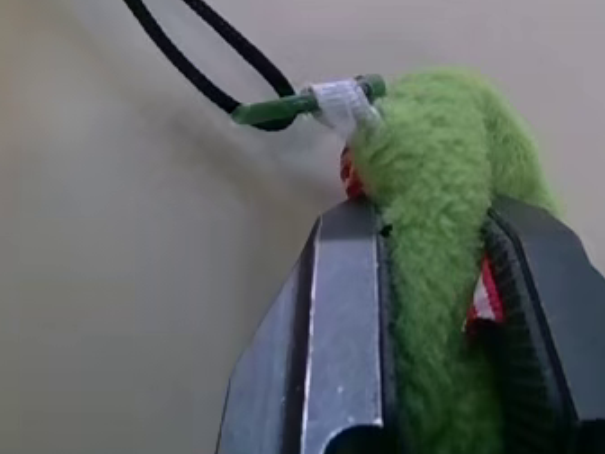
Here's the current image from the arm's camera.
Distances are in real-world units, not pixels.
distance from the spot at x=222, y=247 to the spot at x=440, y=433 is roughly 0.057 metres
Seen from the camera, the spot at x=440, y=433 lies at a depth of 0.069 metres.
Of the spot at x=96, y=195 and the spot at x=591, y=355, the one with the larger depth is the spot at x=96, y=195.
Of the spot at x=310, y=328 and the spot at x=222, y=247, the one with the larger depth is the spot at x=222, y=247.
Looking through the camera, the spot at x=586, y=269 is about 0.069 metres away.
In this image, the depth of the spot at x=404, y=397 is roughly 0.069 metres.
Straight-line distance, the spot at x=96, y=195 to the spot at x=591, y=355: 0.082 metres.
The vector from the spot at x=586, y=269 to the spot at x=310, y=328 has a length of 0.028 metres.
